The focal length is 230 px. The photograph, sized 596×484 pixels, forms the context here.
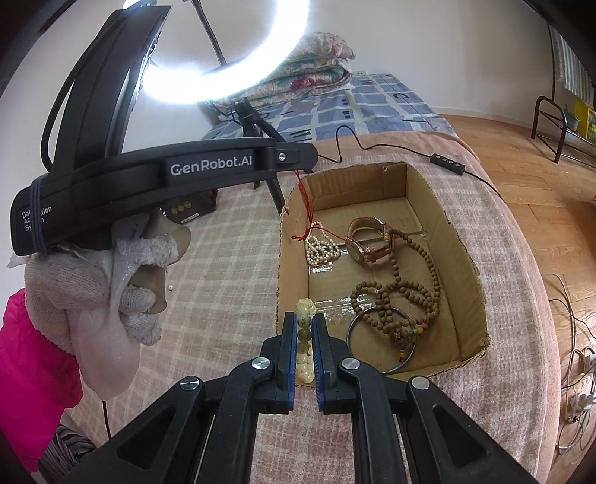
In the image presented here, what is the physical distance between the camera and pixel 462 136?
3.036 feet

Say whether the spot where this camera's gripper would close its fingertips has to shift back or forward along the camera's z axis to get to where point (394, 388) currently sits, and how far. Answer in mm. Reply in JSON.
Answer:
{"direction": "back", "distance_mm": 63}

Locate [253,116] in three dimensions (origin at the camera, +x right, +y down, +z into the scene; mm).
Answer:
(-68, -210, 285)

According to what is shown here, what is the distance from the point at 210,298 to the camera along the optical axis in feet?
0.996

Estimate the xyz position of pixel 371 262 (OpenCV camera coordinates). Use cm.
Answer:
(8.2, 0.4, 25.4)

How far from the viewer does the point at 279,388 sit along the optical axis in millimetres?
69

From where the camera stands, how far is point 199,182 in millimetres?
69

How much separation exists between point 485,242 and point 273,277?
28.8 centimetres

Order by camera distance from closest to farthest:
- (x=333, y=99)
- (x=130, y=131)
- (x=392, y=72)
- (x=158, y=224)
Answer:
1. (x=158, y=224)
2. (x=130, y=131)
3. (x=333, y=99)
4. (x=392, y=72)

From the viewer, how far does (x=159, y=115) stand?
2.235 ft

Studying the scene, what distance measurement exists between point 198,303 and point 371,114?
680 millimetres

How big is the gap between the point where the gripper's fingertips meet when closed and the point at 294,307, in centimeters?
9.0

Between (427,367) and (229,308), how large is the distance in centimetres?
24.2

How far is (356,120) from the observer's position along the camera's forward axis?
56.8 cm

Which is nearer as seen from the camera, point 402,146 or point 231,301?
point 231,301

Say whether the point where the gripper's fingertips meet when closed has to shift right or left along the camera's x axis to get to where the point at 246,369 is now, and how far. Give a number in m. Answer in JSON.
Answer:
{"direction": "left", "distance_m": 0.020}

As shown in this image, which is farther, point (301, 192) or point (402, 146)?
point (402, 146)

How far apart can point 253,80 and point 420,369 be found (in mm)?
380

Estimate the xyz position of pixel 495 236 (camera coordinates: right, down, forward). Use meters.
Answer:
(0.264, -0.030, 0.224)

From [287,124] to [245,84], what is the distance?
0.508 meters

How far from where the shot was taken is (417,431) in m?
0.046

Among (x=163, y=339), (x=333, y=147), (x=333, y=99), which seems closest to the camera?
(x=163, y=339)

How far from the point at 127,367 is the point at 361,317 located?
0.206 metres

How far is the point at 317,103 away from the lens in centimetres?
76.8

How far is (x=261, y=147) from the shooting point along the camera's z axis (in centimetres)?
8.1

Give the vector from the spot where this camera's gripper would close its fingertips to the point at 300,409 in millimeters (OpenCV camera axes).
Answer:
(0, 111, 60)

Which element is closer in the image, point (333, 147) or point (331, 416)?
point (331, 416)
